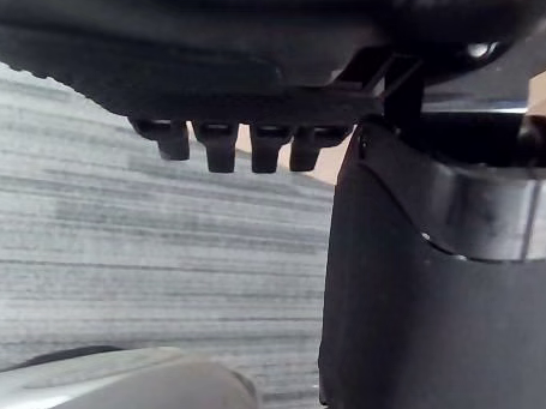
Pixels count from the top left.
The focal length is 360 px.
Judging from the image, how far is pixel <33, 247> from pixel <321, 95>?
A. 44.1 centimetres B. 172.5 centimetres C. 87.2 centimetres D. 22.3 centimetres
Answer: A
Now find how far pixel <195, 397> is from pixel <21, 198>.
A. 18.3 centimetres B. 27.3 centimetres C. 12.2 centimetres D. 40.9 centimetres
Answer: D
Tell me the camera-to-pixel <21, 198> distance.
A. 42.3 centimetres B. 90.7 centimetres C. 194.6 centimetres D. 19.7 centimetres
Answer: A
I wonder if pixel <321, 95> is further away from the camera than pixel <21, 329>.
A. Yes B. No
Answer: B
